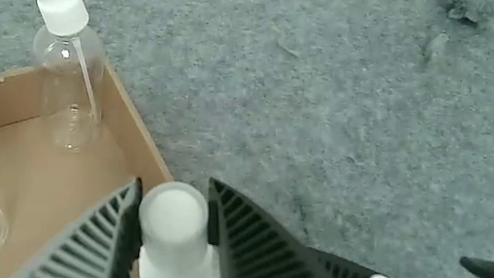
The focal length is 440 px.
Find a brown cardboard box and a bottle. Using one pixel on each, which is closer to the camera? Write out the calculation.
Brown cardboard box: pixel (51, 185), depth ~ 38.6 cm
Bottle: pixel (69, 53), depth ~ 32.6 cm
Depths: 32.6 < 38.6
Answer: bottle
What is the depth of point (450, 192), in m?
0.433
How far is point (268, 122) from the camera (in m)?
0.449
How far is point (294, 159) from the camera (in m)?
0.432
